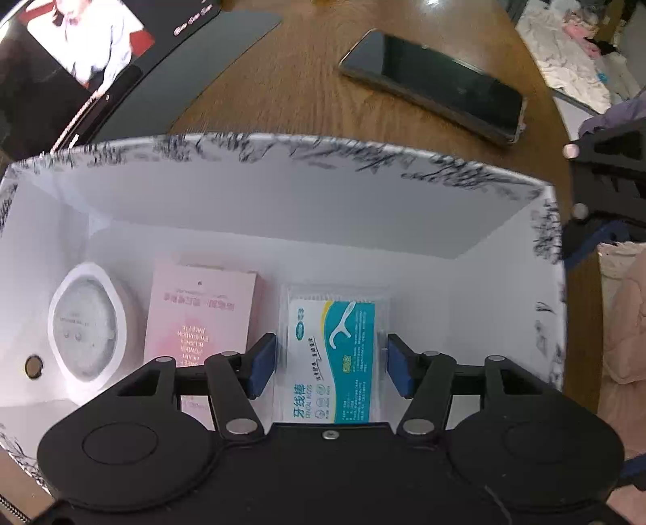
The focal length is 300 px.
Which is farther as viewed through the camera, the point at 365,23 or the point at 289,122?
the point at 365,23

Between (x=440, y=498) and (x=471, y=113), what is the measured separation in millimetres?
234

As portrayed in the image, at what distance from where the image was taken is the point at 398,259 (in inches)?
6.74

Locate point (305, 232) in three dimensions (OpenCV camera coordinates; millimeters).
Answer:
(-14, -18, 160)

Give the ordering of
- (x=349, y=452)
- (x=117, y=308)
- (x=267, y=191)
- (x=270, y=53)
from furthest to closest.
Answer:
1. (x=270, y=53)
2. (x=117, y=308)
3. (x=267, y=191)
4. (x=349, y=452)

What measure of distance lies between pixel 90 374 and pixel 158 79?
26.9 cm

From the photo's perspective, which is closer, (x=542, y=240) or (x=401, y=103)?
(x=542, y=240)

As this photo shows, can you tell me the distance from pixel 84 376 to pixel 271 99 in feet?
0.78

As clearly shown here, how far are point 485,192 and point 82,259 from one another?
0.25 m

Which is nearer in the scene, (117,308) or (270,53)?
(117,308)

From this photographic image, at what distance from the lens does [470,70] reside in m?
0.20

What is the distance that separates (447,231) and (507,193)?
4.5cm

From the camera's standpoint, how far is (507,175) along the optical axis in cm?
7.9

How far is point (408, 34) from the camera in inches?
9.15

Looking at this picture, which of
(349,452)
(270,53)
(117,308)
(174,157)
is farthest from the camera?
(270,53)

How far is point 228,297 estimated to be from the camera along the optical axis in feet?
0.49

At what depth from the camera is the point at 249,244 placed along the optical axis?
0.571ft

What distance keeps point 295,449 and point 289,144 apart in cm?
7.9

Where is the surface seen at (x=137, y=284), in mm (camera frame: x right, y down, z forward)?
(-127, 12, 168)

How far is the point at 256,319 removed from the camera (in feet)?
0.52

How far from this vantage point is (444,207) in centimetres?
10.9

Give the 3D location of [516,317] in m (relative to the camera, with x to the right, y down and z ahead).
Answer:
(0.070, 0.019, 0.098)

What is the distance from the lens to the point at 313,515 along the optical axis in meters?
0.04
